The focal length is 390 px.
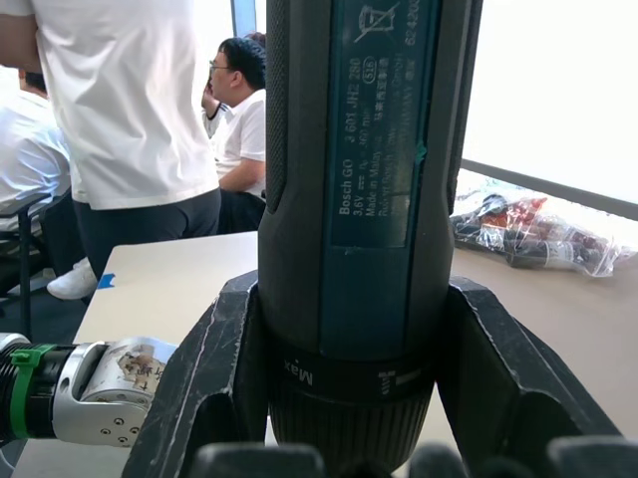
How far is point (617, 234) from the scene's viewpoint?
21.13 inches

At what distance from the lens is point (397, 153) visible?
0.059 metres

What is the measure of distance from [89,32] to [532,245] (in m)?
0.877

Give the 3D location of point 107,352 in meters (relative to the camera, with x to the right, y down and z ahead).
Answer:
(-0.143, 0.079, 0.262)

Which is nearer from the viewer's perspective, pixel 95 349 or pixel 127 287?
pixel 95 349

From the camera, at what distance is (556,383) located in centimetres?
5.7

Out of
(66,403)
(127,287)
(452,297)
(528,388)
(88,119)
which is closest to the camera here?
(528,388)

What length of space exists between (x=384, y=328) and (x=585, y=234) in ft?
1.927

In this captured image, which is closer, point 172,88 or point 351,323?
point 351,323

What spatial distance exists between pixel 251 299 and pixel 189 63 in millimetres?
916

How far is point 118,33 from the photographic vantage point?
0.767 m

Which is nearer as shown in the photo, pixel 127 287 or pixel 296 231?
pixel 296 231

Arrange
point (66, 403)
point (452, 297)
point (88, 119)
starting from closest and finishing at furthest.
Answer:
point (452, 297), point (66, 403), point (88, 119)

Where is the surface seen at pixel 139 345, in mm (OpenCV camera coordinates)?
(-121, 74, 262)

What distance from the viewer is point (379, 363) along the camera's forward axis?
6.8 centimetres

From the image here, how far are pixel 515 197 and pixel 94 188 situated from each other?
2.676ft

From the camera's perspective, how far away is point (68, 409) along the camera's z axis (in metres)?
0.235

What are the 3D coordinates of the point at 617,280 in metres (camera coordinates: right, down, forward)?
(0.390, 0.060, 0.507)

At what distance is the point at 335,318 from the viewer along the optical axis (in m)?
0.065

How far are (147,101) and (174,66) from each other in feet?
0.328

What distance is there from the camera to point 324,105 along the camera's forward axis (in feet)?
0.192

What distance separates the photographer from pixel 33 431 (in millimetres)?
237

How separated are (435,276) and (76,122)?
0.927 m
